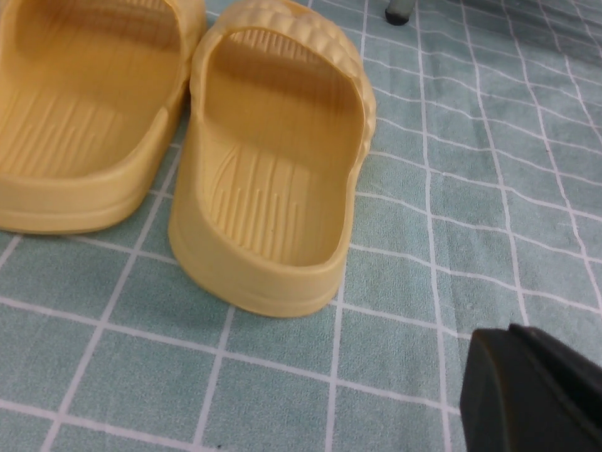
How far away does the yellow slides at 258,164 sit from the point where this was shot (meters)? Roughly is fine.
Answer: Roughly 0.29 meters from the viewpoint.
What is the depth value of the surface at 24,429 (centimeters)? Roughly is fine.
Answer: Close to 19 centimeters.
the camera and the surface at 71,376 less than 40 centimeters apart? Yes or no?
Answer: Yes.
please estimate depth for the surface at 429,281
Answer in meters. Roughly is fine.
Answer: The camera is 0.28 meters from the surface at 429,281.
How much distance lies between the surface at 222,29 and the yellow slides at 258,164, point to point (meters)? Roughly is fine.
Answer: 0.07 meters
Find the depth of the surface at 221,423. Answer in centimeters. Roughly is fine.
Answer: That's 21 centimeters.
